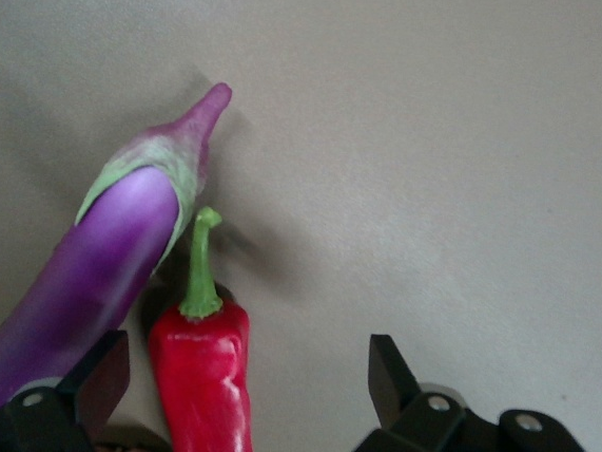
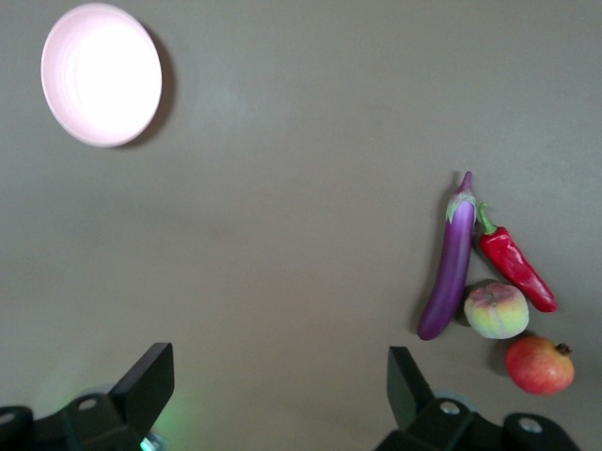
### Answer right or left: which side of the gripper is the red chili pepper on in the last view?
Right.

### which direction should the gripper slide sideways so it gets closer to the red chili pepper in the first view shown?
Left.

